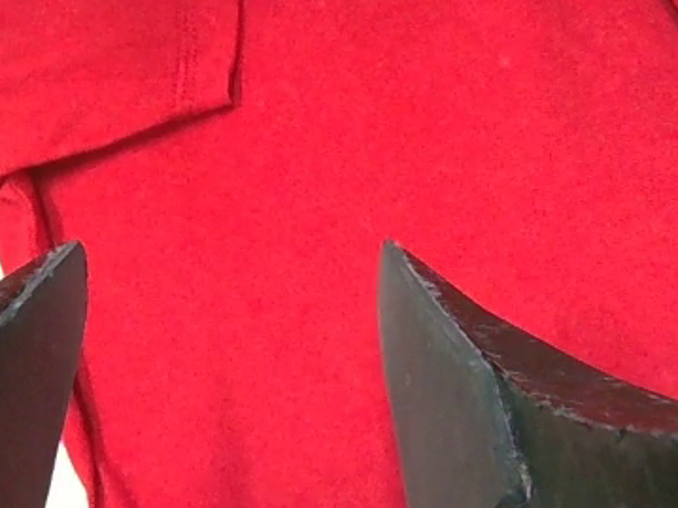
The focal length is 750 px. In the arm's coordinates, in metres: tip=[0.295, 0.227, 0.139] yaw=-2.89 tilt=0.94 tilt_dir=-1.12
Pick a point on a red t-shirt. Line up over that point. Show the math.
Red t-shirt: pixel (486, 0)
Where the gripper would land: (332, 236)
Offset right in the image: about 0.054 m
Offset up in the image: about 0.082 m
Image right, in the arm's axes = (cos(yaw), sin(yaw)) = (cos(-2.89), sin(-2.89)) = (-0.969, -0.249)
Image up, in the arm's axes = (-sin(yaw), cos(yaw)) = (0.249, -0.969)
Move = offset right * image right + offset up * image up = 0.054 * (-0.969, -0.249) + 0.082 * (0.249, -0.969) = (-0.032, -0.093) m
Target = tip + move = (0.295, 0.227) + (-0.032, -0.093) = (0.263, 0.134) m
Distance to move = sqrt((-0.032)^2 + (-0.093)^2) = 0.098 m
Lined up to begin with (within 0.02 m)? 0.098 >= 0.02, so no
